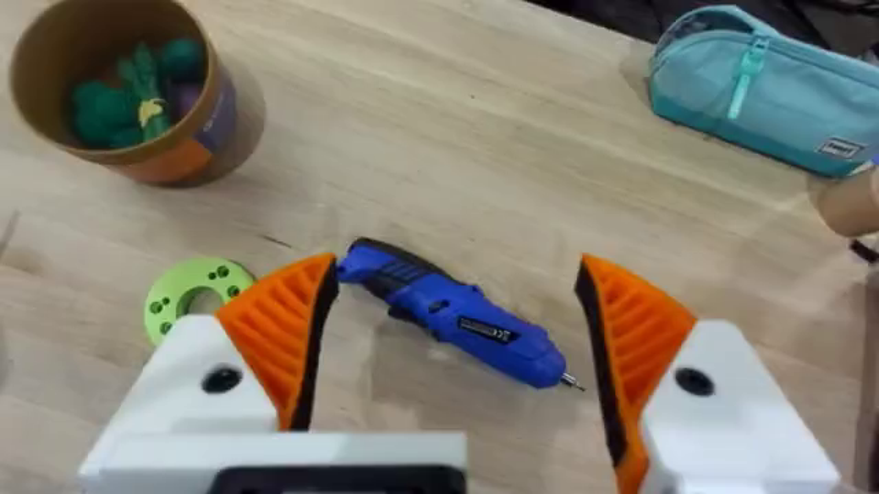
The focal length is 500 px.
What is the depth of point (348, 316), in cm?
43.1
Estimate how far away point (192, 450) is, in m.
0.103
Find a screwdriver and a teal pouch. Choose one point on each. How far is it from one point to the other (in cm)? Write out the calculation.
Screwdriver: at (453, 316), depth ≈ 39.5 cm
Teal pouch: at (762, 83), depth ≈ 42.7 cm
Gap across the image ≈ 32.8 cm
Depth gap = 42.7 - 39.5 = 3.2 cm
Total distance = √(gap across the image² + depth gap²) = √(32.8² + 3.2²) = 33.0 cm
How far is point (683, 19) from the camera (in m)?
0.447
